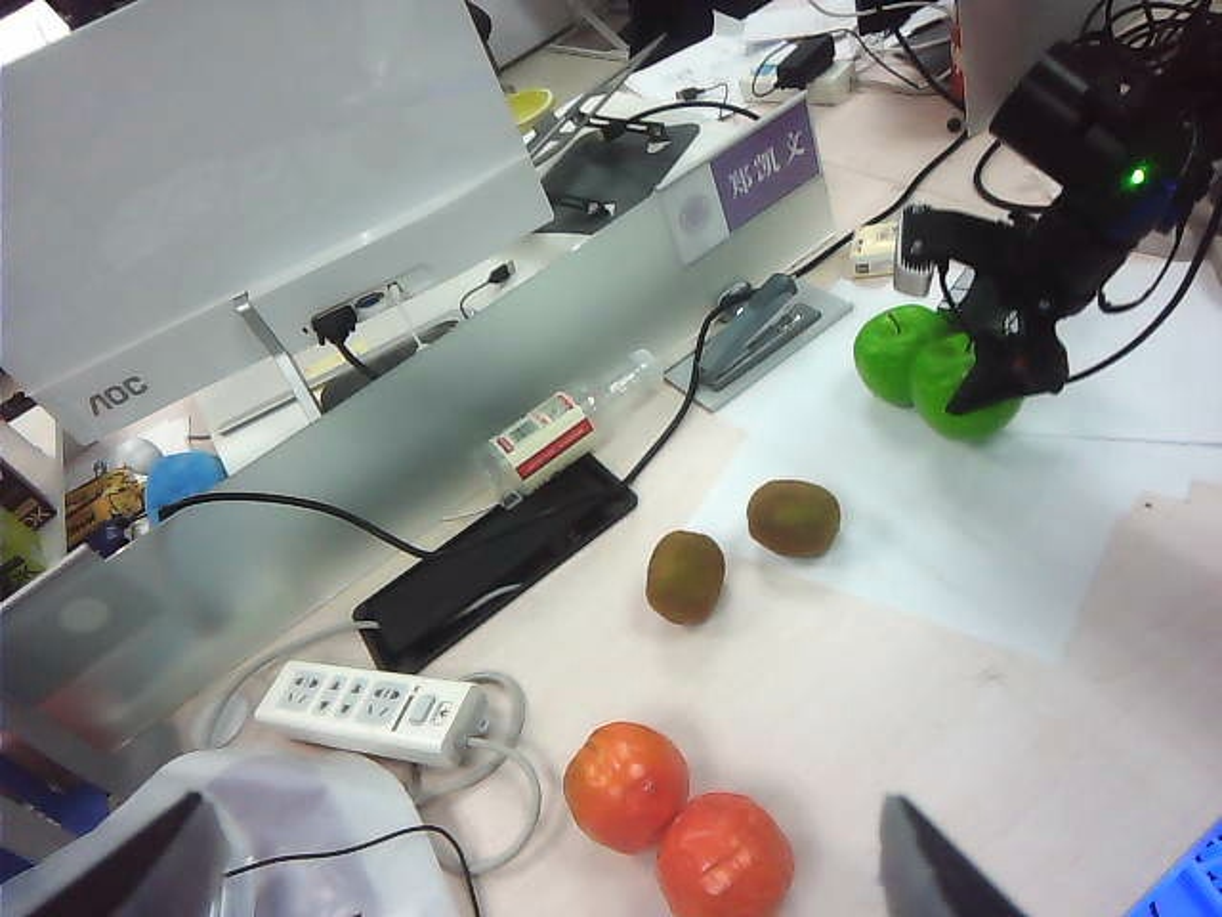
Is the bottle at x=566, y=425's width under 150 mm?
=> Yes.
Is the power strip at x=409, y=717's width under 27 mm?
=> No.
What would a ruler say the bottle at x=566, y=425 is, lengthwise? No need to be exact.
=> Probably 194 mm.
